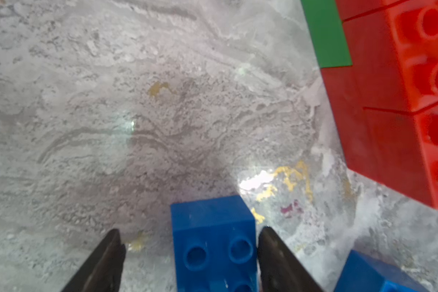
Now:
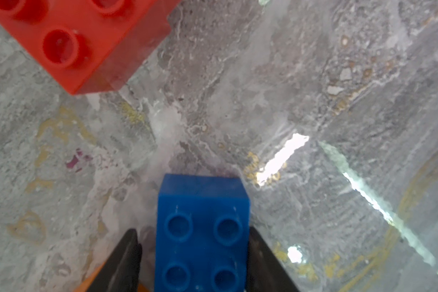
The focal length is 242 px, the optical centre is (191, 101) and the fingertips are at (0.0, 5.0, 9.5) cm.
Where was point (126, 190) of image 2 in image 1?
[316, 248]
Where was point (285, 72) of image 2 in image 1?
out of view
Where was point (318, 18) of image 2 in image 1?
out of view
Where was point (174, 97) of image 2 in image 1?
[381, 192]
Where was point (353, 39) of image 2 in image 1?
out of view
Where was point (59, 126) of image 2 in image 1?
[291, 175]
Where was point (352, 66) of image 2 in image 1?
out of view
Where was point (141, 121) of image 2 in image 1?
[351, 199]
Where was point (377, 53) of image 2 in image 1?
out of view
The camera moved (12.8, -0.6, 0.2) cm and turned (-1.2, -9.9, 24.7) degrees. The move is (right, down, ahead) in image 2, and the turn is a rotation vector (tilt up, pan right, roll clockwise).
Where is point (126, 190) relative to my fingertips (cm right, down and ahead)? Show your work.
Match in image 1: (316, 248)
Lens distortion: small
Corrected for the turn = (316, 248) rotated by (1.2, 9.9, -24.7) degrees = (430, 178)
Disparity in x = 430 − 126 = 304 px
Pixels from centre = 430 − 191 = 239 px
Depth = (focal length × move right − pixels from centre × move ahead) / disparity = (242 × 12.8 − 239 × 0.2) / 304 = (3097.6 − 47.8) / 304 = 3049.8 / 304 = 10.0 cm
Right of the camera ≈ -2.7 cm
Down from the camera ≈ 3.4 cm
Offset = (right, down, depth) − fingertips = (-2.7, 3.4, 10.0) − (0.0, 5.0, 9.5) = (-2.7, -1.6, 0.5) cm
Between the fingers? maybe
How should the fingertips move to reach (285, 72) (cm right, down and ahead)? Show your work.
Match in image 1: out of view, so can't triangulate
Depth ≈ 9.8 cm
Right of the camera = (x − centre x) × depth / focal length = (285 − 191) × 9.8 / 242 = 3.8 cm
Down from the camera = (y − centre y) × depth / focal length = (72 − 101) × 9.8 / 242 = -1.2 cm
Offset = (right, down, depth) − fingertips = (3.8, -1.2, 9.8) − (0.0, 5.0, 9.5) = (3.8, -6.2, 0.3) cm
Between the fingers? no
